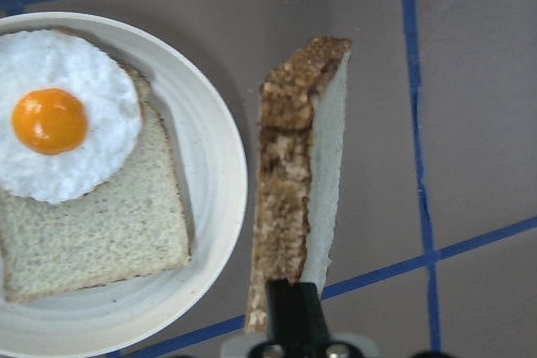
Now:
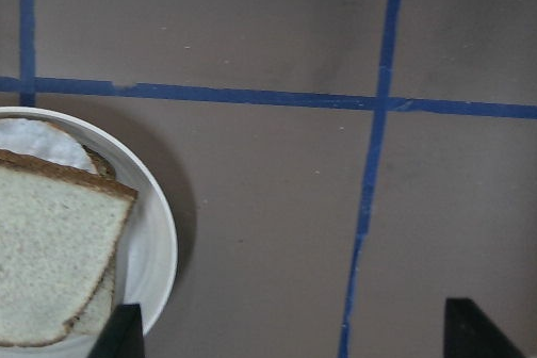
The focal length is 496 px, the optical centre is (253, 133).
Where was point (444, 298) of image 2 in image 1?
[507, 134]
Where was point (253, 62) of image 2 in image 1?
out of view
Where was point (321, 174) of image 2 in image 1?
[361, 30]
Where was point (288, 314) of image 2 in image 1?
[362, 194]
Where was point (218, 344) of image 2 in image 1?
hidden
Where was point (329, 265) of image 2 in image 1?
[391, 129]
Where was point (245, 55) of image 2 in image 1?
out of view
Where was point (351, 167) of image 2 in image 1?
[389, 15]
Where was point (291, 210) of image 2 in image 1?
hidden
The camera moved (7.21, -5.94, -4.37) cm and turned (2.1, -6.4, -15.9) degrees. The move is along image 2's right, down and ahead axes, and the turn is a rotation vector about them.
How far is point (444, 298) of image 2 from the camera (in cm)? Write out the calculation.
In image 1: (507, 134)
Lens distortion: small
Corrected for the turn = (507, 134) rotated by (-2.1, 6.4, 15.9) degrees = (568, 235)
Parallax in x = 568 − 444 = 124 px
Pixels from centre = 568 − 253 = 315 px
Depth = (focal length × move right − pixels from centre × move ahead) ÷ parallax = (496 × 7.21 − 315 × (-4.37)) ÷ 124 = (3576.16 − (-1376.55)) ÷ 124 = 4952.71 ÷ 124 = 39.9 cm
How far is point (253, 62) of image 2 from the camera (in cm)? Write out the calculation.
In image 1: out of view, so can't triangulate
Depth by eye ≈ 34.0 cm
